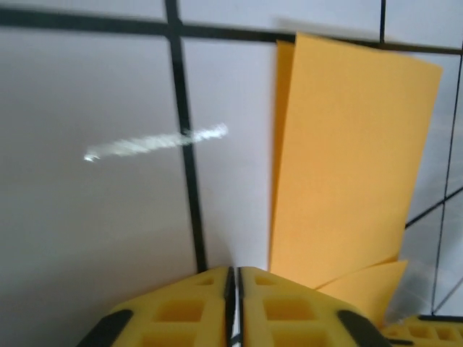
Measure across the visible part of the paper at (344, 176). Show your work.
Physical size ≈ 10.2 cm
Edges: (323, 283), (370, 49)
Size in pixels = √((370 − 323)² + (283 − 49)²) = 239 px
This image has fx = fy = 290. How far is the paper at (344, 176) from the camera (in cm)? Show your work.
Distance from the camera = focal length × physical size / size in pixels = 290 × 10.2 / 239 = 12.4 cm
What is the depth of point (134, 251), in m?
0.073
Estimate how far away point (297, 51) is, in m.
0.093
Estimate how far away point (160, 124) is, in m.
0.072
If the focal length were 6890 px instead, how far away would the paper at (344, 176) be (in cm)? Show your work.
Distance from the camera = focal length × physical size / size in pixels = 6890 × 10.2 / 239 = 294.1 cm
